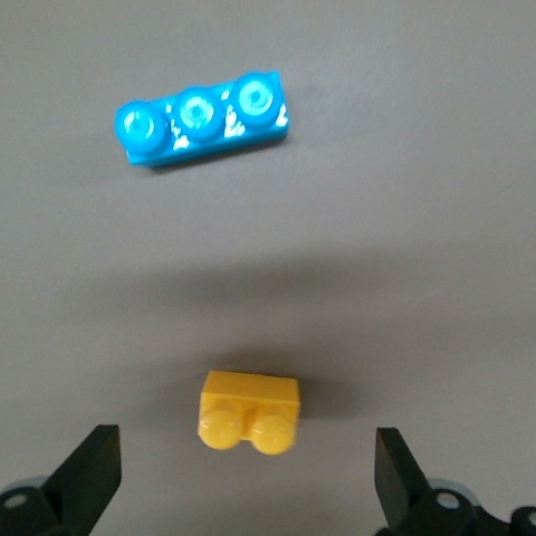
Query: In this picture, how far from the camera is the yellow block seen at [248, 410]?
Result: 27.4 centimeters
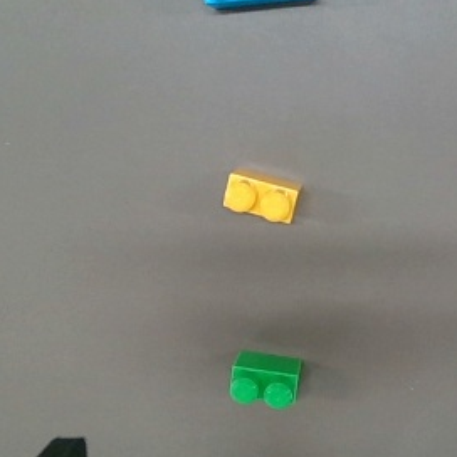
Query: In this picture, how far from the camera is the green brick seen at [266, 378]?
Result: 60.7 centimeters
